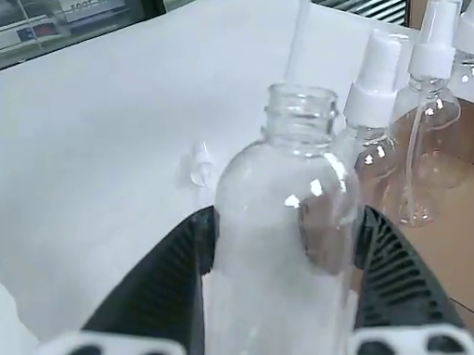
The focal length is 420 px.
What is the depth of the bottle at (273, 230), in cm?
12.0
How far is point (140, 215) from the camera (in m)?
0.331
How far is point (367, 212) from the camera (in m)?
0.125
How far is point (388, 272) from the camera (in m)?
0.097
